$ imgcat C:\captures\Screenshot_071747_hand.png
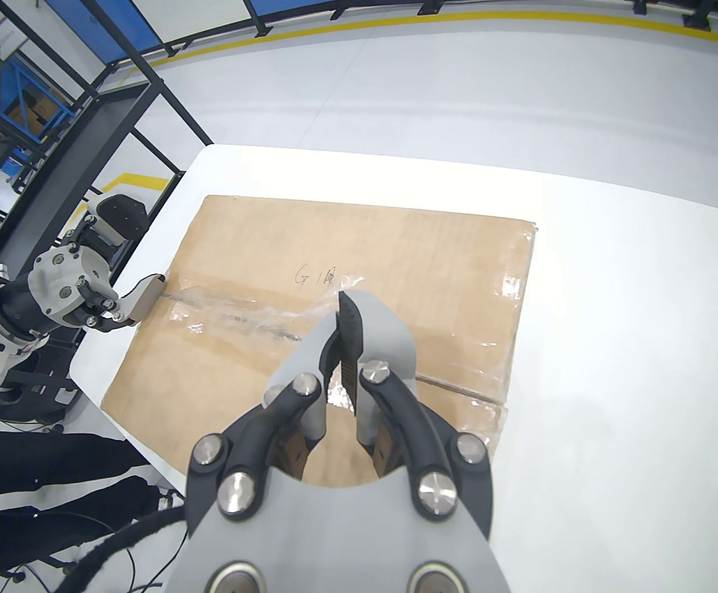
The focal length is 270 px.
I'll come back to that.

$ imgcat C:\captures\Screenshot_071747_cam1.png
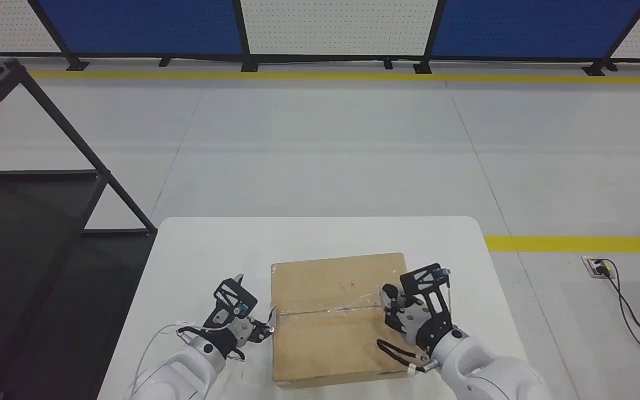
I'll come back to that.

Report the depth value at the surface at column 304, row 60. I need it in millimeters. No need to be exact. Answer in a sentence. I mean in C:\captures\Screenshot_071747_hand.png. Relative to the camera, the surface at column 304, row 60 sits at a depth of 1844 millimeters.
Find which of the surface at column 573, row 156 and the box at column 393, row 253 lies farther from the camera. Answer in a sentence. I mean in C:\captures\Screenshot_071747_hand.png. In terms of distance to the camera, between the surface at column 573, row 156 and the box at column 393, row 253 the larger belongs to the surface at column 573, row 156.
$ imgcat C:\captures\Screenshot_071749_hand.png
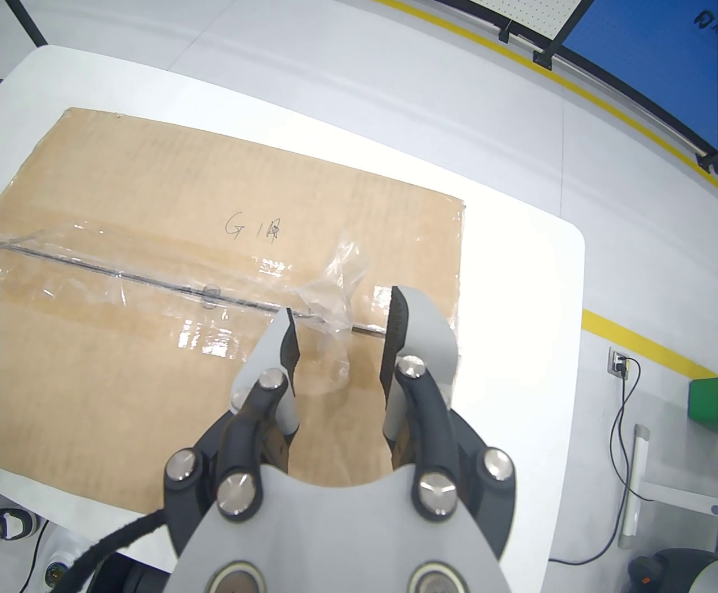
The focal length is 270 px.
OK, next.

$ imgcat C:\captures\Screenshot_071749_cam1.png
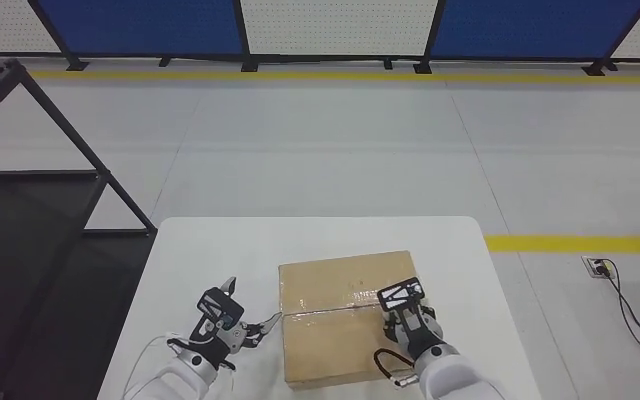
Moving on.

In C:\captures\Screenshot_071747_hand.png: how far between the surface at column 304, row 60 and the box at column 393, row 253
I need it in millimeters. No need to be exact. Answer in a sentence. The estimated distance from the box at column 393, row 253 to the surface at column 304, row 60 is 2405 millimeters.
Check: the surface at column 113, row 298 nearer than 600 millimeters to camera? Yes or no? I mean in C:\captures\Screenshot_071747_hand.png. Yes.
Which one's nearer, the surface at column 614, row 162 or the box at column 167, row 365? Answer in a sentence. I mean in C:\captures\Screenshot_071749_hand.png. Weighing the surface at column 614, row 162 against the box at column 167, row 365 for camera distance, the nearer is the box at column 167, row 365.
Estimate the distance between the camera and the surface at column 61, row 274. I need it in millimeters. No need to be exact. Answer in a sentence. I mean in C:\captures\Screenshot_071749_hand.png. In camera coordinates, the surface at column 61, row 274 has a depth of 155 millimeters.
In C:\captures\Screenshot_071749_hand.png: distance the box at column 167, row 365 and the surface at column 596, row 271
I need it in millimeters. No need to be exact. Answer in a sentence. Measured point to point, the box at column 167, row 365 and the surface at column 596, row 271 are 1674 millimeters apart.
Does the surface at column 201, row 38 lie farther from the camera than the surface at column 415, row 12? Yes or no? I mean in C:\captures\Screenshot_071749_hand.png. No.
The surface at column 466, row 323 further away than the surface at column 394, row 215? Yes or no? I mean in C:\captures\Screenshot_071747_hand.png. No.
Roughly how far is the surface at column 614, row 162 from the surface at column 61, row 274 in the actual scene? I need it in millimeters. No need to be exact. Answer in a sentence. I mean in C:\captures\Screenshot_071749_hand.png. Taking depth into account, the surface at column 614, row 162 and the surface at column 61, row 274 are 2318 millimeters apart.
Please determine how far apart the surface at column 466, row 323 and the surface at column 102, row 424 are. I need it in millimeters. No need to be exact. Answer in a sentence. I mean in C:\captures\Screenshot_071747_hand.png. distance from the surface at column 466, row 323 to the surface at column 102, row 424 is roughly 1743 millimeters
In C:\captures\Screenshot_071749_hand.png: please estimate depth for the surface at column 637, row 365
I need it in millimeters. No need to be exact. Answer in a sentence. The surface at column 637, row 365 has a depth from the camera of 1115 millimeters.
